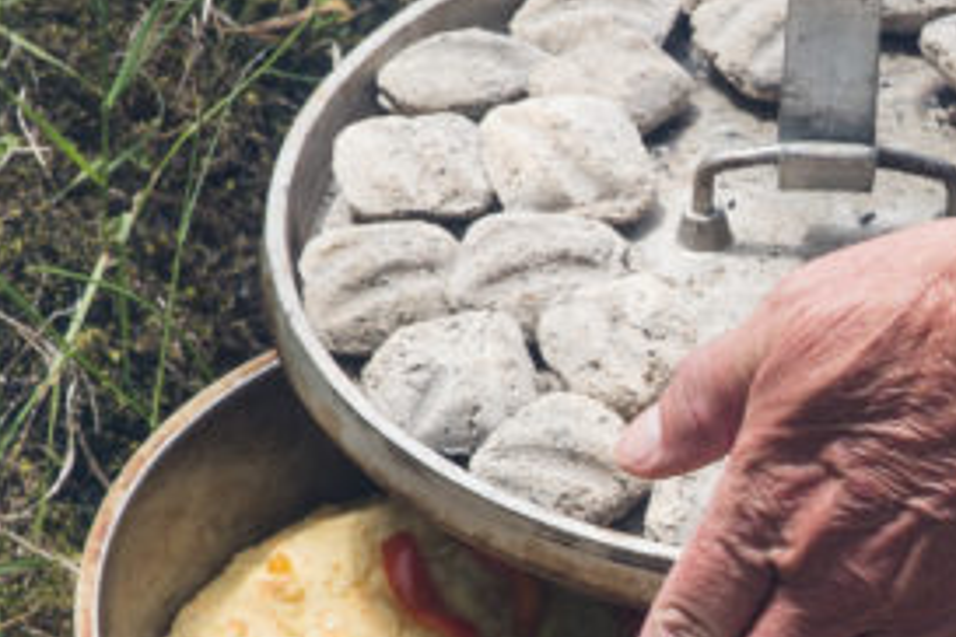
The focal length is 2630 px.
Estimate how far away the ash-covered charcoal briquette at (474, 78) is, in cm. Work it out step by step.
Endpoints: (377, 70), (530, 80)
Real size ≈ 18.4 cm
Apparent size = sqrt((530 - 377)^2 + (80 - 70)^2) = 153 px
Distance from the camera = focal length * real size / apparent size = 2630 * 18.4 / 153 = 316.3 cm
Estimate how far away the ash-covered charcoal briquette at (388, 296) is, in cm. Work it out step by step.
Endpoints: (296, 266), (453, 264)
Real size ≈ 17.2 cm
Apparent size = sqrt((453 - 296)^2 + (266 - 264)^2) = 157 px
Distance from the camera = focal length * real size / apparent size = 2630 * 17.2 / 157 = 288.1 cm
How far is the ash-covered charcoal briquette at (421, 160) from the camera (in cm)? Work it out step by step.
Endpoints: (330, 167), (485, 167)
Real size ≈ 17.7 cm
Apparent size = 485 - 330 = 155 px
Distance from the camera = focal length * real size / apparent size = 2630 * 17.7 / 155 = 300.3 cm
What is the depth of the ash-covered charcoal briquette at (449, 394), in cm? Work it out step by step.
Endpoints: (396, 426), (515, 320)
Real size ≈ 16.8 cm
Apparent size = sqrt((515 - 396)^2 + (426 - 320)^2) = 159 px
Distance from the camera = focal length * real size / apparent size = 2630 * 16.8 / 159 = 277.9 cm
